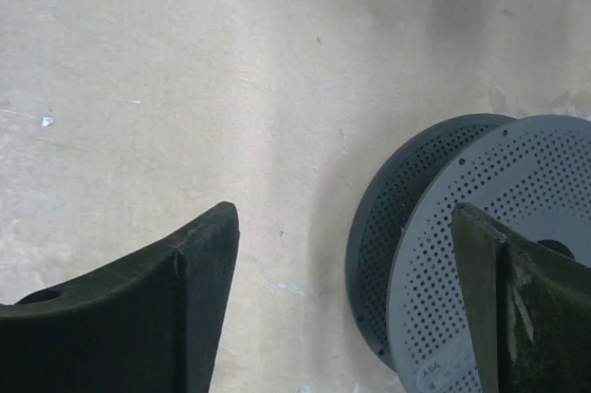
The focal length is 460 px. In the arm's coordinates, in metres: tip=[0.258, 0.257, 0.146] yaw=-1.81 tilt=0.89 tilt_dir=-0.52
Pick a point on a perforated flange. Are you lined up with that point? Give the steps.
Perforated flange: at (402, 180)
Spot straight below the gripper: (274, 177)
Gap right in the image: about 0.082 m
Gap up in the image: about -0.005 m
Image right, in the arm's axes = (cos(yaw), sin(yaw)) = (cos(-1.81), sin(-1.81)) = (-0.237, -0.972)
Image up, in the arm's axes = (-sin(yaw), cos(yaw)) = (0.972, -0.237)
Move = gap right * image right + gap up * image up = 0.082 * (-0.237, -0.972) + (-0.005) * (0.972, -0.237) = (-0.024, -0.079) m
Target = tip + move = (0.258, 0.257) + (-0.024, -0.079) = (0.234, 0.178) m
Length of the move = sqrt((-0.024)^2 + (-0.079)^2) = 0.083 m
Lined up (within 0.02 m)? 0.083 >= 0.02, so no
